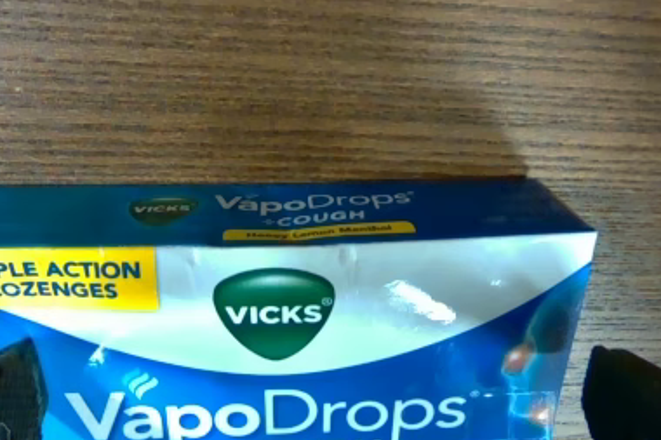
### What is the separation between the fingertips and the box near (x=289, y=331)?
Approximately 10 millimetres

